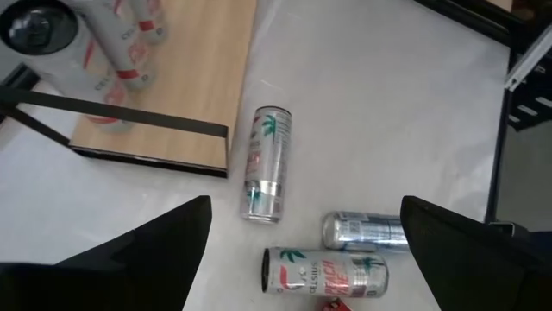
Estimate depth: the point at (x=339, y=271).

Around 13.4 inches.

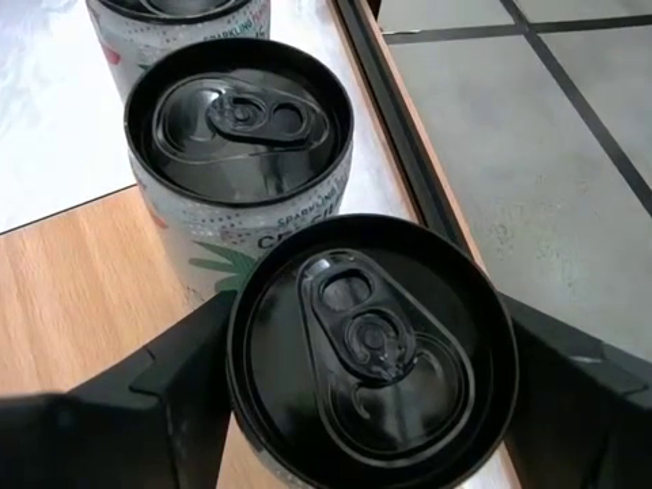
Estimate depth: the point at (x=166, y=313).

Around 9.3 inches.

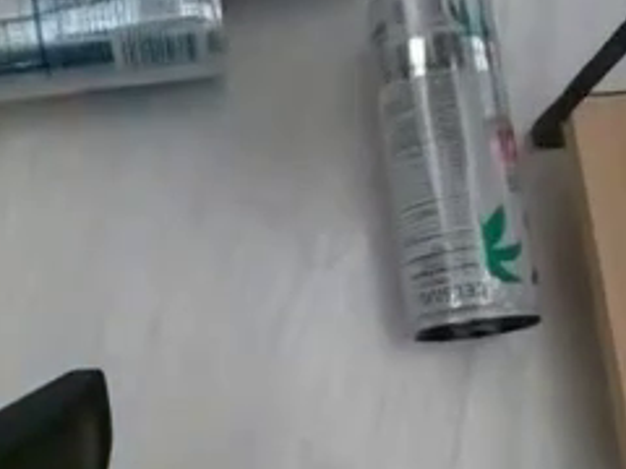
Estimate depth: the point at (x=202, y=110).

Around 16.1 inches.

